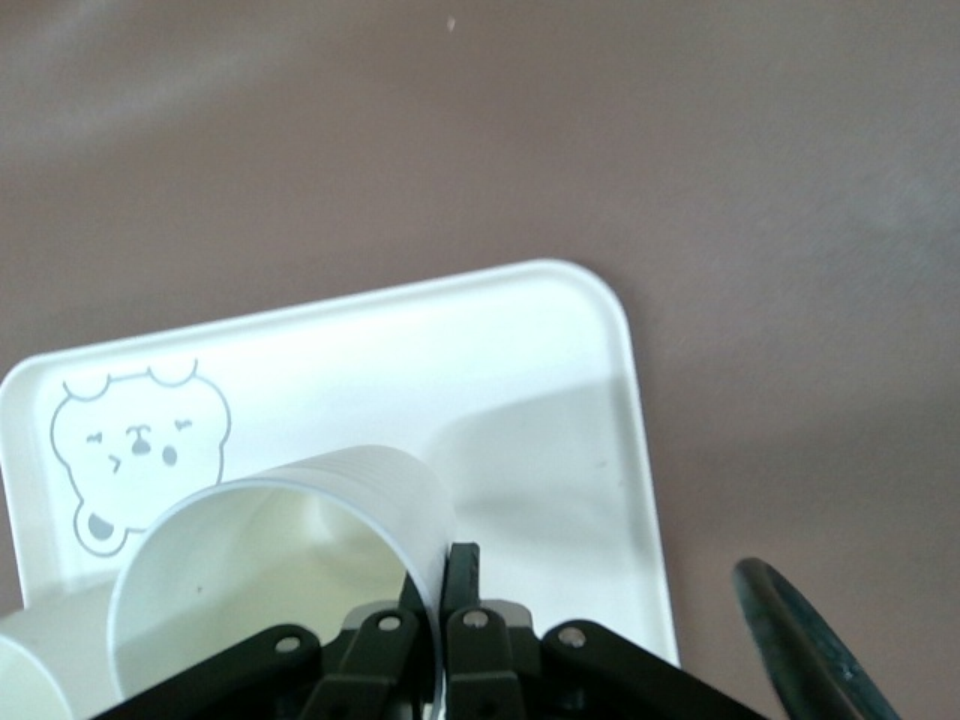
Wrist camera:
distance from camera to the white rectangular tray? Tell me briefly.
9.6 inches from the camera.
